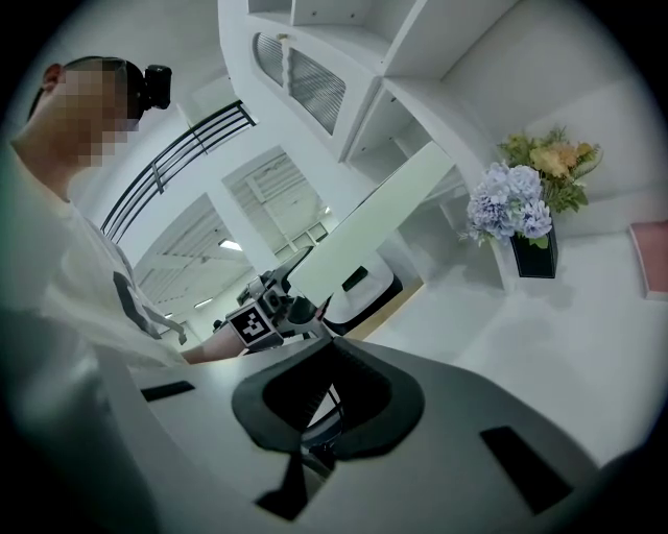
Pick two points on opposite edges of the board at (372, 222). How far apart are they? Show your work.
Actual size ≈ 5.9 cm
Edge pixels: (356, 207), (387, 237)
Apparent size = sqrt((387 - 356)^2 + (237 - 207)^2) = 43 px
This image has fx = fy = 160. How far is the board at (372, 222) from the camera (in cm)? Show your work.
Distance from the camera = focal length * actual size / apparent size = 160 * 5.9 / 43 = 22.0 cm
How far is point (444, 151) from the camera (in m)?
0.20
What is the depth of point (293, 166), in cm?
250.1
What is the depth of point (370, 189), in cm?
45.1
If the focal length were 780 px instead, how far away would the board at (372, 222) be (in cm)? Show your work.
Distance from the camera = focal length * actual size / apparent size = 780 * 5.9 / 43 = 107.0 cm
